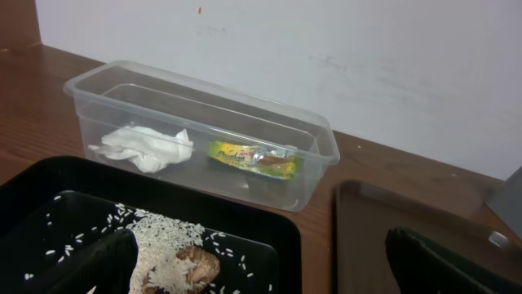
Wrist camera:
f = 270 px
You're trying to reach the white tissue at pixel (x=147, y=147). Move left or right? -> left
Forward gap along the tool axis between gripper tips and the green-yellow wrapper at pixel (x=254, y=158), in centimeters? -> 19.6 centimeters
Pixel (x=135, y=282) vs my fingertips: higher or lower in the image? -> lower
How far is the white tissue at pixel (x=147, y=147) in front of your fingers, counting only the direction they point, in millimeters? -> 212 millimeters
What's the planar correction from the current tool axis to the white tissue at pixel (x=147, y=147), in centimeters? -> left 13.8 centimeters, then down 6.6 centimeters
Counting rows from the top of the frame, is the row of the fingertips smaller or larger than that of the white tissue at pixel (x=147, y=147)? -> larger
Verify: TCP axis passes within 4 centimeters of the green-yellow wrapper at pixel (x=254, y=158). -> no
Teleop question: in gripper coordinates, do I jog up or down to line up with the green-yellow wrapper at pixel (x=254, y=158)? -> down
